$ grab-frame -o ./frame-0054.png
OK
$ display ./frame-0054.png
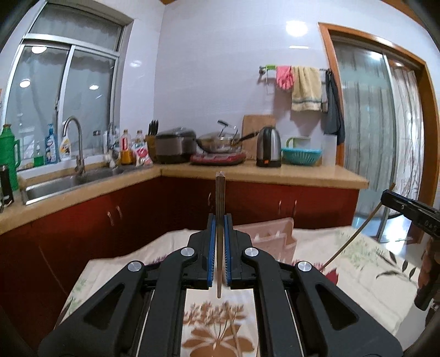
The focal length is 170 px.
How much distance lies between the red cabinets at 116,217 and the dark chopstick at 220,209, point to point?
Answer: ~75 cm
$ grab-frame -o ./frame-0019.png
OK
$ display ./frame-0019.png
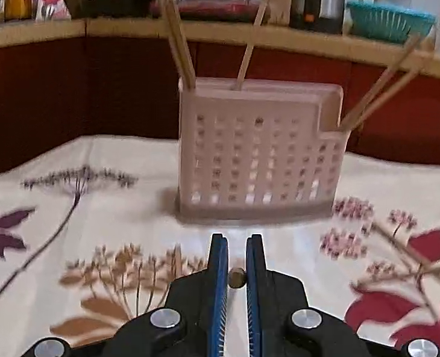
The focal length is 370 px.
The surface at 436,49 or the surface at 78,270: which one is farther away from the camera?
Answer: The surface at 436,49
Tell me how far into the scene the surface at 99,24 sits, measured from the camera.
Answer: ~92 cm
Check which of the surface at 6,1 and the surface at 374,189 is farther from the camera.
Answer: The surface at 6,1
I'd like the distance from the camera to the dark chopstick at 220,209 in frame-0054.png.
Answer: ~11 cm
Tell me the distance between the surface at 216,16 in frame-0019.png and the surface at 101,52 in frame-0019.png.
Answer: ~33 cm
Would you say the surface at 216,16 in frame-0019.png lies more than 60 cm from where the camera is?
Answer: Yes
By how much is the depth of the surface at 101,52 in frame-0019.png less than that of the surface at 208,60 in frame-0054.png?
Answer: 34 cm
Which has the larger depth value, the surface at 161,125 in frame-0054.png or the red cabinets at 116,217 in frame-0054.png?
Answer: The surface at 161,125 in frame-0054.png
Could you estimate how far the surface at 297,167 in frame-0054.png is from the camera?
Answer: ~93 cm
